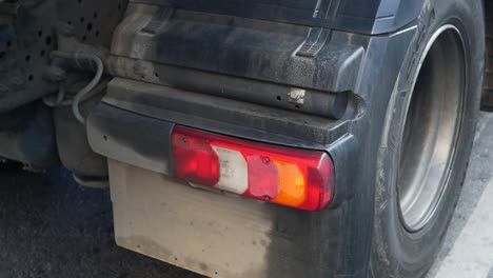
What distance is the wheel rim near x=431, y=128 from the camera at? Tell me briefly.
Maybe 3.02 meters.
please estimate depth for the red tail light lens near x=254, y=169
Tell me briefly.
Approximately 2.20 meters.
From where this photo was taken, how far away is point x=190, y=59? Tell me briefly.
Looks like 2.30 meters.
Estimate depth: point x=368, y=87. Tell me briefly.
That's 2.22 meters.
